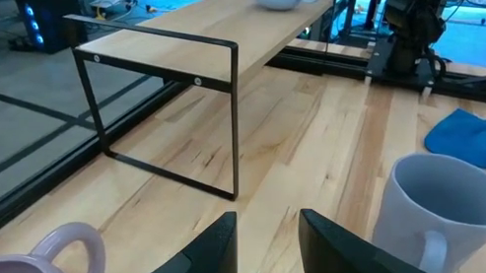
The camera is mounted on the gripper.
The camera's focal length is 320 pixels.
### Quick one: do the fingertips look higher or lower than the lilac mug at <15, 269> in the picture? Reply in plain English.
In the picture, the fingertips appear higher than the lilac mug at <15, 269>.

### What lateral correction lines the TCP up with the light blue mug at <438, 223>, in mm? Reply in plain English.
The TCP must translate sideways to align with the light blue mug at <438, 223>, by 136 millimetres right.

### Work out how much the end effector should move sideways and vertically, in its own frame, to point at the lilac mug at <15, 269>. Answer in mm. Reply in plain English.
The sideways and vertical offset from the gripper's axis to the lilac mug at <15, 269> is 144 millimetres left and 67 millimetres down.

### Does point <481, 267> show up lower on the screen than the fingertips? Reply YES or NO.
YES.

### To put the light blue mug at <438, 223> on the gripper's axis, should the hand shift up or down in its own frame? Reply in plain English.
For pointing at the light blue mug at <438, 223>, the required vertical shift in the end effector's frame is down.

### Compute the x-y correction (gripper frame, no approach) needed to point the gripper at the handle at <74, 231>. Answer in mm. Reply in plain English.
In gripper coordinates, pointing the fingers straight at the handle at <74, 231> calls for a shift of 129 millimetres left and 66 millimetres down.

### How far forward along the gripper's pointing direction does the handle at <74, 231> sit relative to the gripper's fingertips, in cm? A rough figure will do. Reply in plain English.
The fingertips would come level with the handle at <74, 231> after a forward move of 10 centimetres.

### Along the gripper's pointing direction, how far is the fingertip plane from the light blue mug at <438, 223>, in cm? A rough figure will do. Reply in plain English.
To be level with the light blue mug at <438, 223>, the gripper must still advance 11 centimetres.

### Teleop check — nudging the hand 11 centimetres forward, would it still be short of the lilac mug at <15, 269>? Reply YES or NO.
NO

